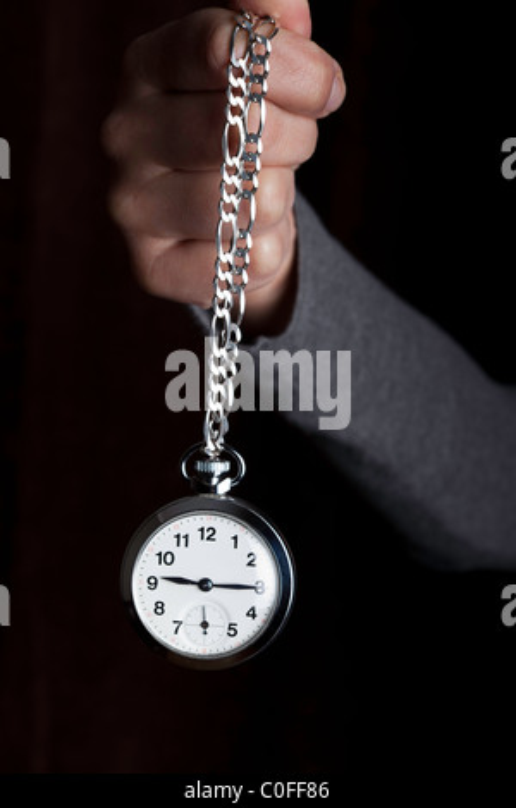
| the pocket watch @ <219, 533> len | 18.5 cm |
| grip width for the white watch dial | 4.2 cm |
